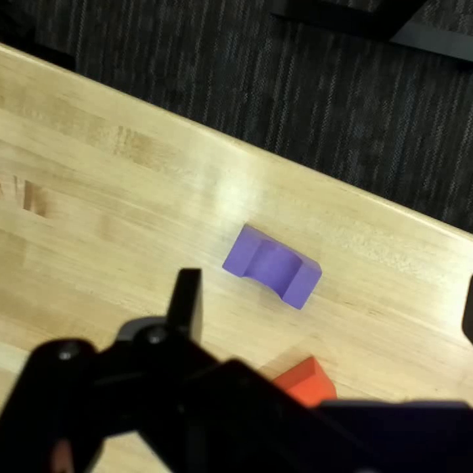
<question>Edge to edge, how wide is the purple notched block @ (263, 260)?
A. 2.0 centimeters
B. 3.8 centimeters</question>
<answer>B</answer>
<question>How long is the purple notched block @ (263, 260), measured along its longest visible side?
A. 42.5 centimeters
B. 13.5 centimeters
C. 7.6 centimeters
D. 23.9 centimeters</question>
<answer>C</answer>
